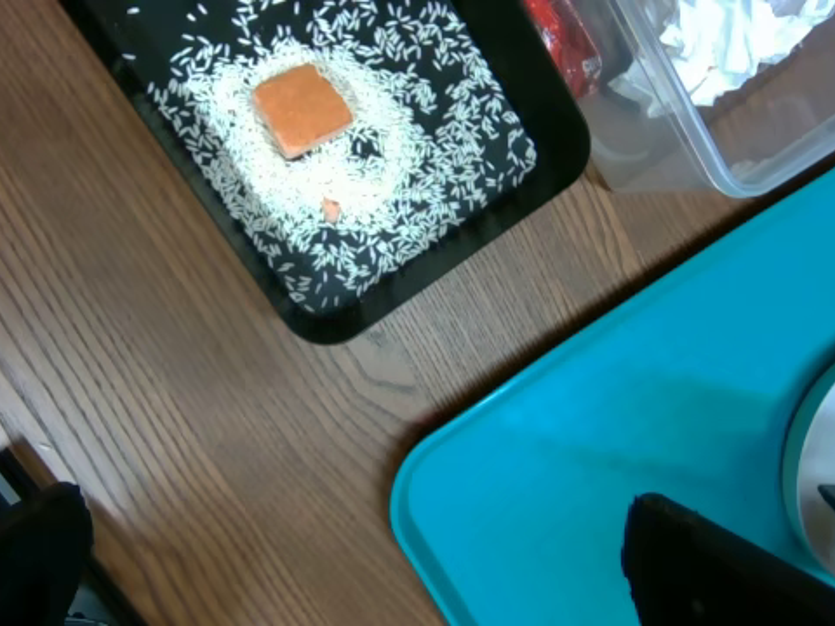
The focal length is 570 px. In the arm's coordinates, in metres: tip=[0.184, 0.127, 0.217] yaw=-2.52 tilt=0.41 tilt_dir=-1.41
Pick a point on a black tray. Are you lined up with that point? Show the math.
Black tray: at (119, 35)
Spot straight below the gripper: (280, 336)
Offset right in the image ≈ -0.081 m
Offset up in the image ≈ 0.155 m
Image right, in the arm's axes = (cos(yaw), sin(yaw)) = (cos(-2.52), sin(-2.52)) = (-0.813, -0.582)
Image up, in the arm's axes = (-sin(yaw), cos(yaw)) = (0.582, -0.813)
Move = offset right × image right + offset up × image up = -0.081 × (-0.813, -0.582) + 0.155 × (0.582, -0.813) = (0.156, -0.079) m
Target = tip + move = (0.184, 0.127) + (0.156, -0.079) = (0.340, 0.048) m
Length of the move = √(0.156² + (-0.079)²) = 0.175 m
Lined up (within 0.02 m)? 0.175 ≥ 0.02, so no
